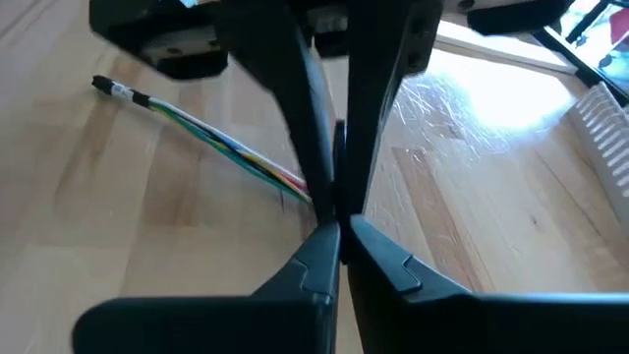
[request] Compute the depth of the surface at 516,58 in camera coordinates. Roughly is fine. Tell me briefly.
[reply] Along the camera's viewing axis, the surface at 516,58 is 47 cm out.
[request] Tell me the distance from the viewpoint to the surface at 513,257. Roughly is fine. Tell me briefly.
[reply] The surface at 513,257 is at a depth of 23 cm.
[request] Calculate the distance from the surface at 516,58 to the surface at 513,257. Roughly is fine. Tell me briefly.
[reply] The 3D distance between the surface at 516,58 and the surface at 513,257 comes to 38 cm.
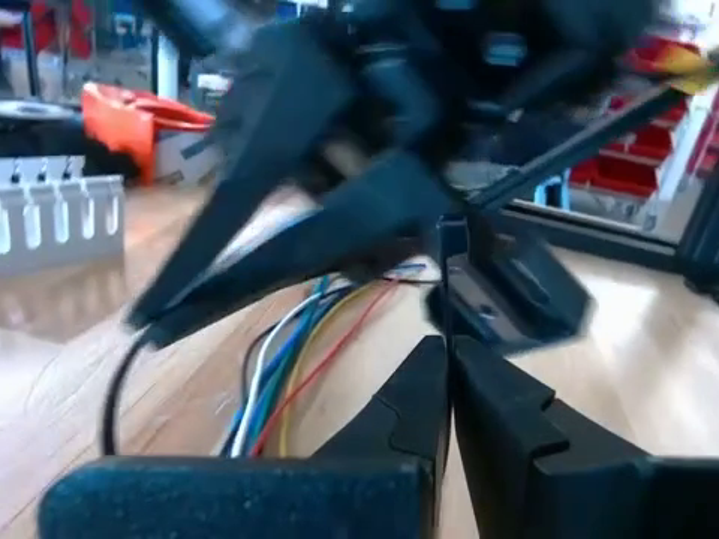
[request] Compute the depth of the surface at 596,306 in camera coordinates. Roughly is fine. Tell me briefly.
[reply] Along the camera's viewing axis, the surface at 596,306 is 38 cm out.
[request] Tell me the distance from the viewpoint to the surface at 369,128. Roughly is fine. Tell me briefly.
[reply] The surface at 369,128 is at a depth of 14 cm.
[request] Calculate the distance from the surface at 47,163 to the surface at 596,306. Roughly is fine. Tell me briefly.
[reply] The 3D distance between the surface at 47,163 and the surface at 596,306 comes to 40 cm.
